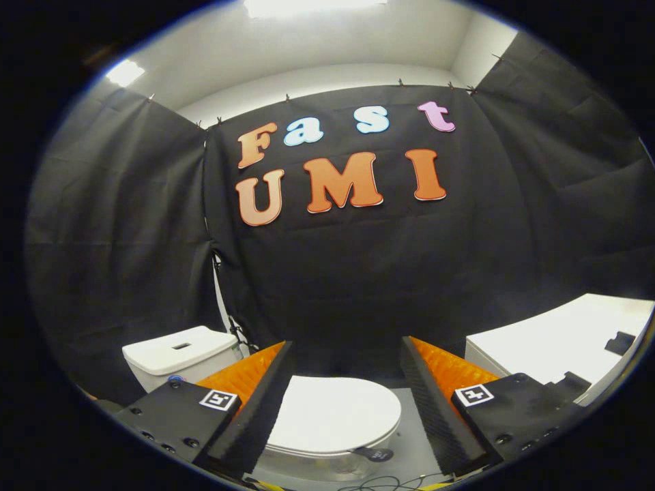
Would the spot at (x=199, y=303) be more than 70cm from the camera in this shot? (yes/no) Yes
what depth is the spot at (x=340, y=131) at 118.2cm
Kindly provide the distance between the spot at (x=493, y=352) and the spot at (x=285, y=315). 121.4cm
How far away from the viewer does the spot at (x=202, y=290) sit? 129.7cm
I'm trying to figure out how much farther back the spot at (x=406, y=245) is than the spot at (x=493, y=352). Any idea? 73.7cm
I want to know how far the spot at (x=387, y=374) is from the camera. 117.0cm
